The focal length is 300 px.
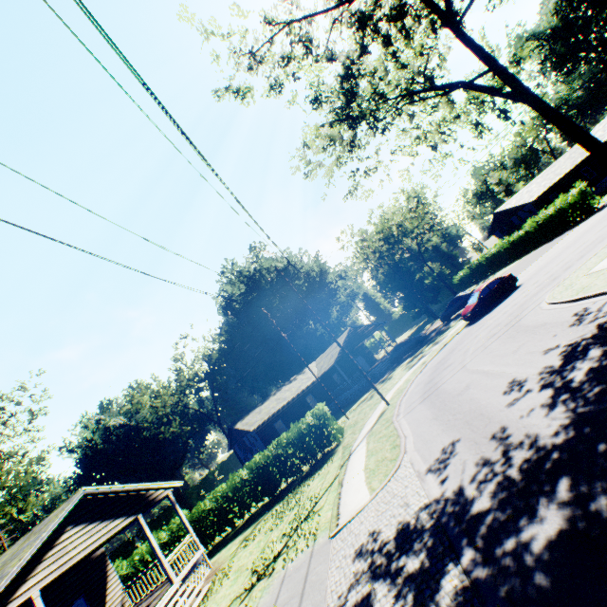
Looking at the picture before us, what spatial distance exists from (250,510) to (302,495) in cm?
650

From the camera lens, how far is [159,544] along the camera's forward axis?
20.3 metres

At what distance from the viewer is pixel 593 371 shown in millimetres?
7316

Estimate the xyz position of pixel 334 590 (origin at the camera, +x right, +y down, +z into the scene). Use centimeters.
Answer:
(72, 672, 711)

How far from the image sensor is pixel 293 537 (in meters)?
11.8

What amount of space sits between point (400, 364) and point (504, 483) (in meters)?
26.4

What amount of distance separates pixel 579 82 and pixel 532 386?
4011 inches

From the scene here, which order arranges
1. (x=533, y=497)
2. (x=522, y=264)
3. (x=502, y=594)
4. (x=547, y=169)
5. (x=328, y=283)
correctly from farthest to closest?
(x=328, y=283) > (x=547, y=169) > (x=522, y=264) > (x=533, y=497) > (x=502, y=594)

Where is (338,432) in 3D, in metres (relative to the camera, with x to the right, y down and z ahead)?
(2.28, 8.47, 20.00)

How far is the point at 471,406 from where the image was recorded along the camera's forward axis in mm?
10461

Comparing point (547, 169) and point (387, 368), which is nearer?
point (387, 368)

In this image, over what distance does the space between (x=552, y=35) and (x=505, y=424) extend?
96.8 m

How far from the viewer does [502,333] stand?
50.5 ft

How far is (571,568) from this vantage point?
156 inches

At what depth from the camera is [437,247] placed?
73438 mm

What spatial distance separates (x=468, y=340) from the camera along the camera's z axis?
19.5 meters

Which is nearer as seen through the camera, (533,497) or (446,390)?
(533,497)

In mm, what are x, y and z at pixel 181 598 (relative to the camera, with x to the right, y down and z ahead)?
(-5214, 12639, 12984)

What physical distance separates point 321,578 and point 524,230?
4144cm

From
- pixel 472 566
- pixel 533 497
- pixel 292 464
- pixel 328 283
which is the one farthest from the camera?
pixel 328 283

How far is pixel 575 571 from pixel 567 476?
1763 millimetres

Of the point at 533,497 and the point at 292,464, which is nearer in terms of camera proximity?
the point at 533,497

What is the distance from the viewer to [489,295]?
23.3 m
